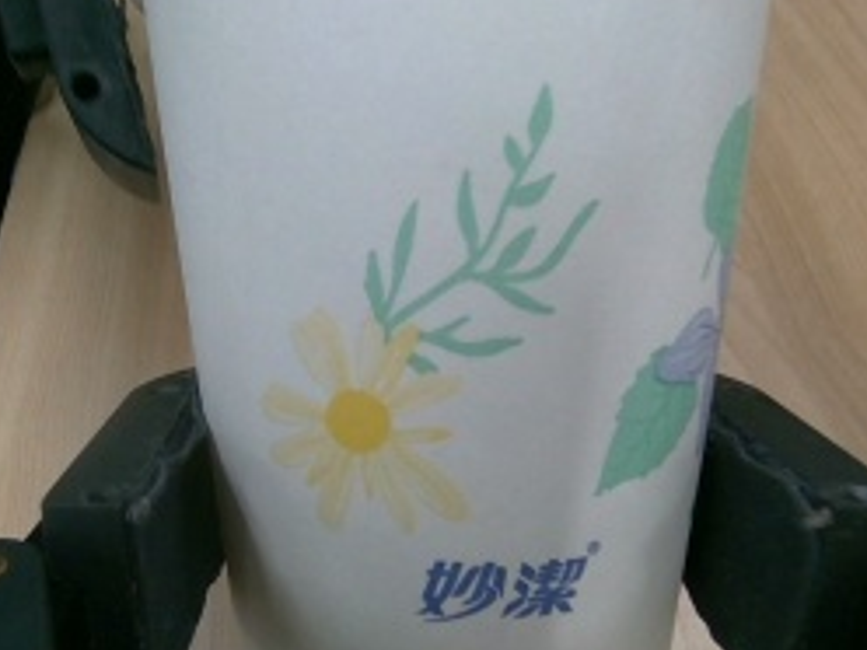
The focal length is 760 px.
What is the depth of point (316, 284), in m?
0.063
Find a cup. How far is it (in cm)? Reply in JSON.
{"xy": [456, 127], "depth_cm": 5.6}
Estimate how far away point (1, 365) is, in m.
0.259
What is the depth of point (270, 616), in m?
0.083
